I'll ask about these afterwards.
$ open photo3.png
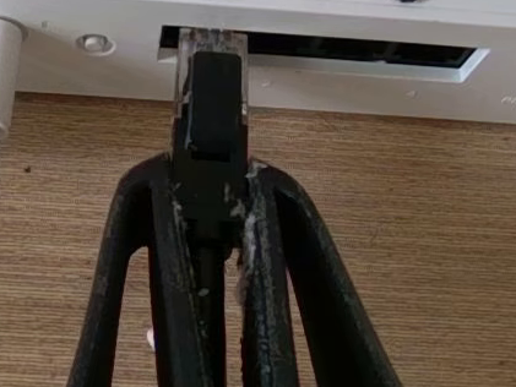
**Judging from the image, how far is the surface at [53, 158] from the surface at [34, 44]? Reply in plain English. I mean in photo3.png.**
About 2.2 cm.

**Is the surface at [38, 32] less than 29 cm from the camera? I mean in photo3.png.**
Yes.

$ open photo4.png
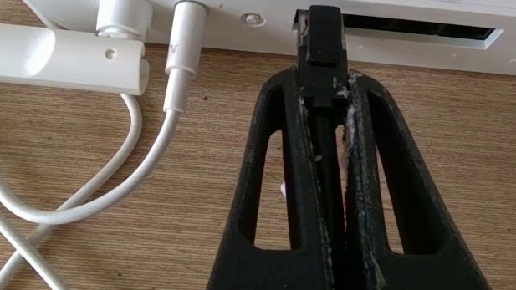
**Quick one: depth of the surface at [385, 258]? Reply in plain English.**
It's roughly 8.2 cm from the lens.

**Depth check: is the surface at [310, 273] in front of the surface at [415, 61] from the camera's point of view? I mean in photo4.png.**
Yes.

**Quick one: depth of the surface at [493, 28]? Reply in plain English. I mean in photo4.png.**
14.0 cm, roughly.

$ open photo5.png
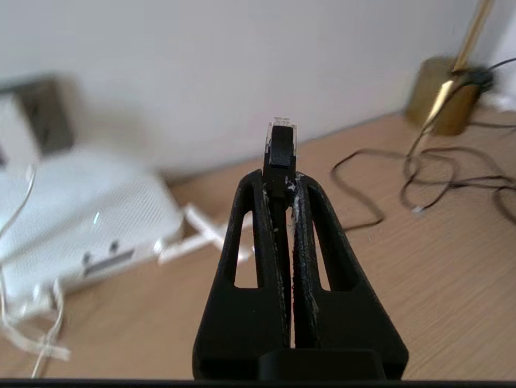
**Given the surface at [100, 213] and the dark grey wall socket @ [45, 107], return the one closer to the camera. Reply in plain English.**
The dark grey wall socket @ [45, 107], I think.

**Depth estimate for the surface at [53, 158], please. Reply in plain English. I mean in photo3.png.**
14.6 cm or so.

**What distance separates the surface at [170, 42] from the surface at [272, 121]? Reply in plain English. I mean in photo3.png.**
Approximately 3.0 cm.

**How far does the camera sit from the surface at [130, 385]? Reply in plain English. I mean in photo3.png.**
I'd say 13.9 cm.

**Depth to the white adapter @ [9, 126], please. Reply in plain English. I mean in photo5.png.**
The white adapter @ [9, 126] sits about 35.0 cm away.

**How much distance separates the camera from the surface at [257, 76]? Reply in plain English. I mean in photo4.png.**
Close to 16.1 cm.

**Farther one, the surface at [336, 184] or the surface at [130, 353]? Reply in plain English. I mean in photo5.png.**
Looks like the surface at [336, 184].

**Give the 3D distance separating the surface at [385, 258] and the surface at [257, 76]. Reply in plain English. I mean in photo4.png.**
8.9 cm or so.

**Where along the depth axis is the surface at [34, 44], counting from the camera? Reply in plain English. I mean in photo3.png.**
Close to 13.5 cm.

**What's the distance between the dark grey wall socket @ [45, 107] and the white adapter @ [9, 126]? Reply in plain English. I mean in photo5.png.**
Roughly 4.4 cm.

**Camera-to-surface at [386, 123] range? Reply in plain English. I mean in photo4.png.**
Roughly 10.9 cm from the viewpoint.

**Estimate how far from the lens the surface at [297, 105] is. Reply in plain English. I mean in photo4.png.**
Roughly 11.1 cm from the viewpoint.

